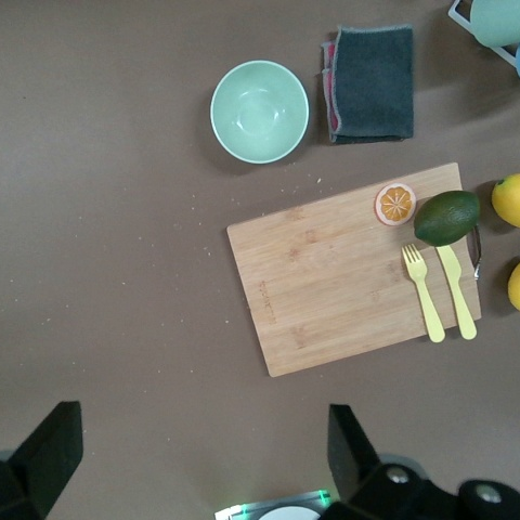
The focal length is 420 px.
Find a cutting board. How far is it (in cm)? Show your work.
Location: (328, 287)
Edge pixels: (341, 194), (383, 345)
Size in pixels = sqrt((383 - 341)**2 + (345 - 194)**2) = 157 px
Actual size ~ 23.6 cm
Depth = focal length * actual size / size in pixels = 420 * 23.6 / 157 = 63.1 cm
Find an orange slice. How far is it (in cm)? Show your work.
Location: (397, 200)
Edge pixels: (395, 183), (395, 224)
Size in pixels = 224 - 183 = 41 px
Actual size ~ 5.6 cm
Depth = focal length * actual size / size in pixels = 420 * 5.6 / 41 = 57.4 cm
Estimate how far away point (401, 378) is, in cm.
65.2
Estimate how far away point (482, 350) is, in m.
0.646
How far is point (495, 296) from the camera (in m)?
0.626
